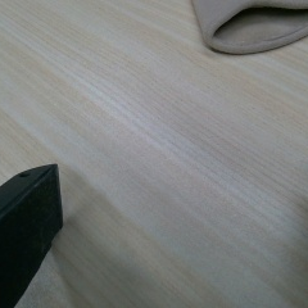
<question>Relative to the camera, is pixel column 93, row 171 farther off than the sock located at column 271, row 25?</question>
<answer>No</answer>
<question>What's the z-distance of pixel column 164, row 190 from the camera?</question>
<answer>About 4 inches</answer>
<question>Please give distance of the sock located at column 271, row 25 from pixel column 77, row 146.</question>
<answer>About 4 inches</answer>
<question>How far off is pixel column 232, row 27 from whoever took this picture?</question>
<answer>About 5 inches</answer>
